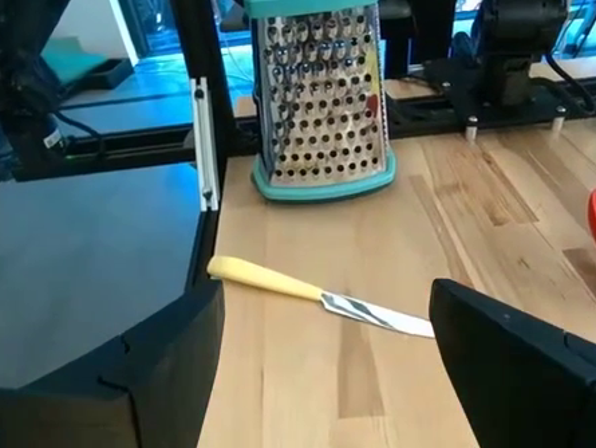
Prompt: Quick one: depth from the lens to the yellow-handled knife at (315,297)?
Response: 36.6 cm

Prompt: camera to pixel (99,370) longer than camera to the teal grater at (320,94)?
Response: no

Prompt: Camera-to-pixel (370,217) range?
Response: 44.2 cm

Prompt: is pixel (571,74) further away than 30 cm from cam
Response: yes

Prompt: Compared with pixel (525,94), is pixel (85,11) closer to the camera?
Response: no

